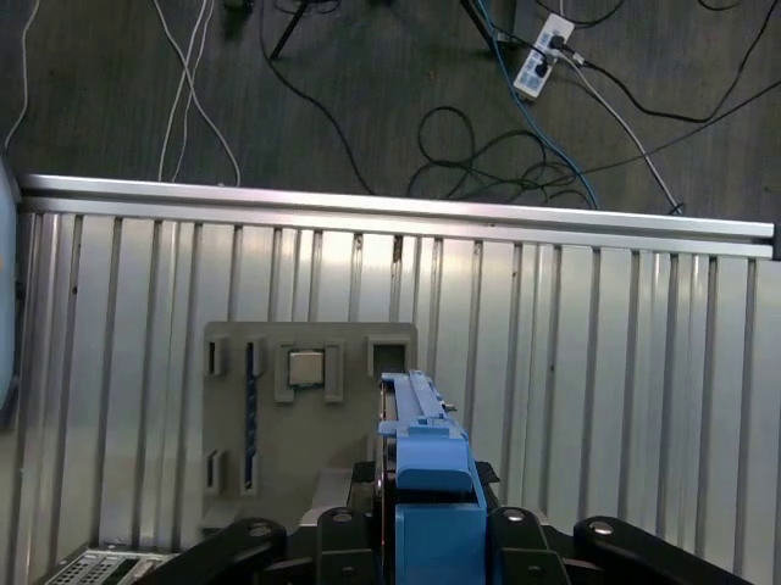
When the wrist drifts right in the image from above the power strip, is it going away from or toward the small square chip at (305, 366)?
=> away from
Is pulling the grey fixture to the left in the photo a way to move it away from the power strip?
=> yes
If someone said the power strip is nearer the camera than the small square chip at (305, 366), would they be wrong or right?
=> wrong
If an ultrasonic sensor beside the lens pinged both, which echo would return first: the power strip or the grey fixture?
=> the grey fixture
If a gradient fades the image to black at its top edge, which of the grey fixture or the power strip would be dimmed more?
=> the power strip
